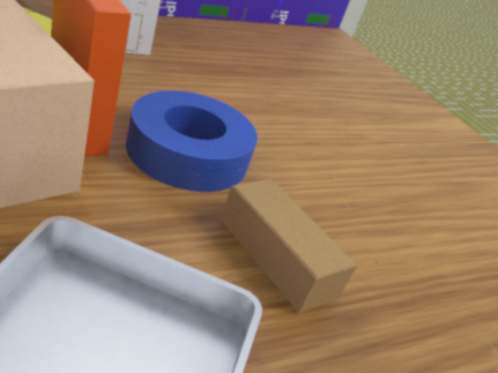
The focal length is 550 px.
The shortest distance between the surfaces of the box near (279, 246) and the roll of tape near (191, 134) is 19 millimetres.
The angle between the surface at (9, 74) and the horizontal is 0 degrees.
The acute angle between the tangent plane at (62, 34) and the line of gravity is 0 degrees.
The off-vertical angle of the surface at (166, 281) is 0 degrees.
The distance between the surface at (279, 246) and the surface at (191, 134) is 103 millimetres.
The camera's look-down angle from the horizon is 33 degrees.
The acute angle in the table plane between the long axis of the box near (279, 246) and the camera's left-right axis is 54 degrees.
